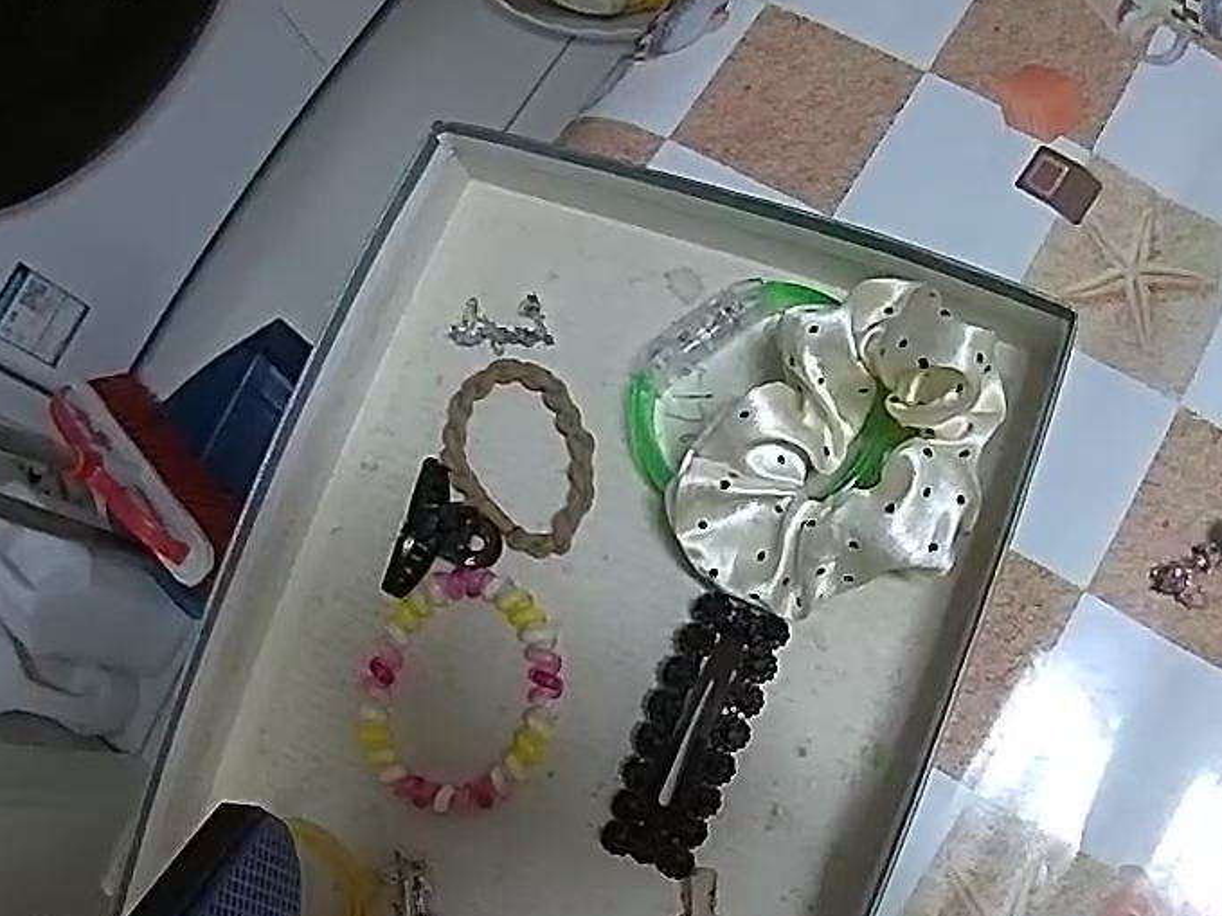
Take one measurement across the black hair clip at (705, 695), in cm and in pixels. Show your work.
True span ~ 8.1 cm
Edge pixels: (640, 861), (744, 599)
Span in the image = sqrt((744 - 640)**2 + (861 - 599)**2) = 282 px
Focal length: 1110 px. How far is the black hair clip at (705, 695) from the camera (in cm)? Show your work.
Distance = focal length * true span / span in the image = 1110 * 8.1 / 282 = 31.9 cm
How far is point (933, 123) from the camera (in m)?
0.35
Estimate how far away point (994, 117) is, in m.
0.35
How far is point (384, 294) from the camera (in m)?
0.34
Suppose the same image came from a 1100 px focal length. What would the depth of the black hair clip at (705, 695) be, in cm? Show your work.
Distance = focal length * true span / span in the image = 1100 * 8.1 / 282 = 31.6 cm
